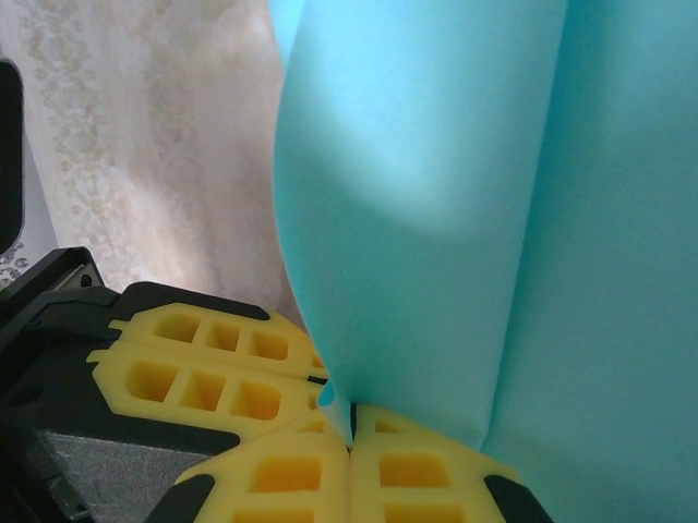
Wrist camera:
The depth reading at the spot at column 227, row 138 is 13.9 centimeters.
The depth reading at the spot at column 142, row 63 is 17.8 centimeters.
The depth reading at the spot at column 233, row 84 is 12.8 centimeters.
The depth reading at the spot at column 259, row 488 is 6.8 centimeters.
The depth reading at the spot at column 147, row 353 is 9.9 centimeters.
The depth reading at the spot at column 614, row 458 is 6.7 centimeters.
